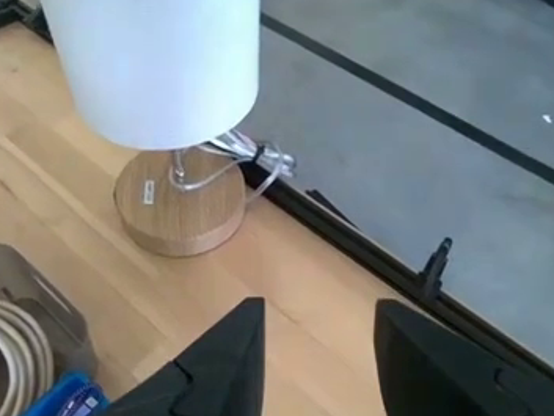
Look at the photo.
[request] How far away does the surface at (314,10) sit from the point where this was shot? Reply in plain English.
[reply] The z-distance from the camera to the surface at (314,10) is 234.0 centimetres.
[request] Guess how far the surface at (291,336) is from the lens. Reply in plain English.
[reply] Measured from the camera, the surface at (291,336) is 49.6 centimetres away.
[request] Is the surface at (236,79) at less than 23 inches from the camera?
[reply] yes
